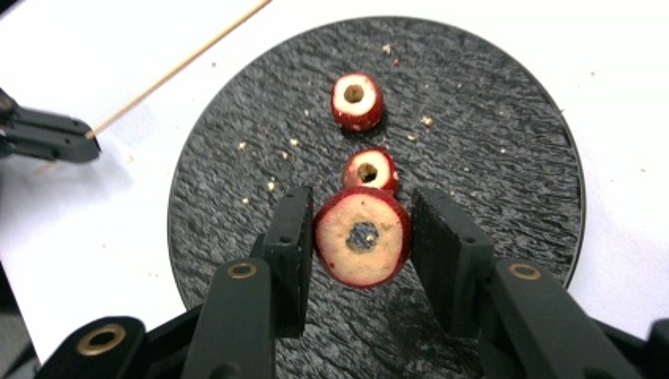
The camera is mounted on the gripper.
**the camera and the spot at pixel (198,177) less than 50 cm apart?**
yes

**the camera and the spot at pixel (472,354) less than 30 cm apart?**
yes

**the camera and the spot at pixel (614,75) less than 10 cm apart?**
no

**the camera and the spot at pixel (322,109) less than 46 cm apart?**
yes

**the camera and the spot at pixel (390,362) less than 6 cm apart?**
no

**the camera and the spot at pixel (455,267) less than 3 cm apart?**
no

